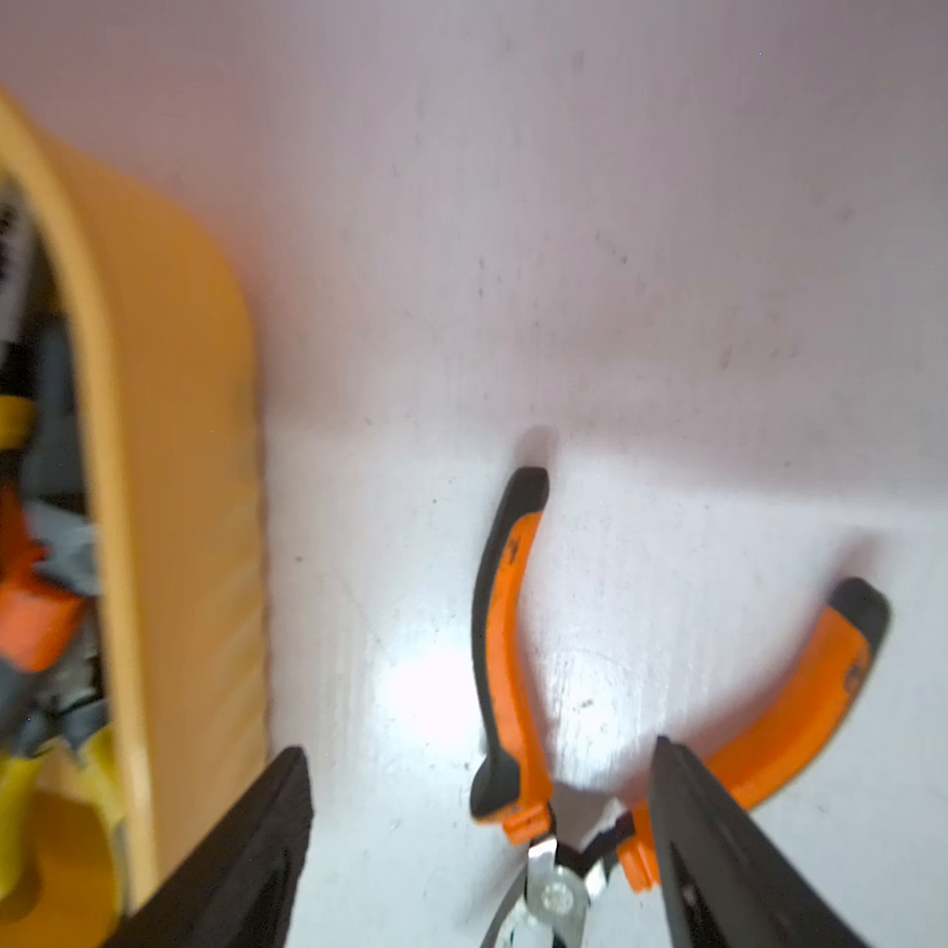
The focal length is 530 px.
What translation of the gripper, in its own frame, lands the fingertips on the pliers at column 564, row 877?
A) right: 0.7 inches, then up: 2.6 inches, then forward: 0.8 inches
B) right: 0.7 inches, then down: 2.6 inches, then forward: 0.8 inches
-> B) right: 0.7 inches, then down: 2.6 inches, then forward: 0.8 inches
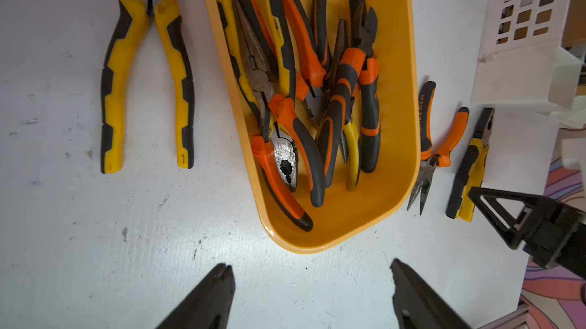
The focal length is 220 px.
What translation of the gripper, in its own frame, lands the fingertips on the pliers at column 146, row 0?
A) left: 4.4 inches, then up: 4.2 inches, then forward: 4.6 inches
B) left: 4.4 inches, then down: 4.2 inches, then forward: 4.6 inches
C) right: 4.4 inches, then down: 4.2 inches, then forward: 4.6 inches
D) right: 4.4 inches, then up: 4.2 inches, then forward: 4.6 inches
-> A) left: 4.4 inches, then up: 4.2 inches, then forward: 4.6 inches
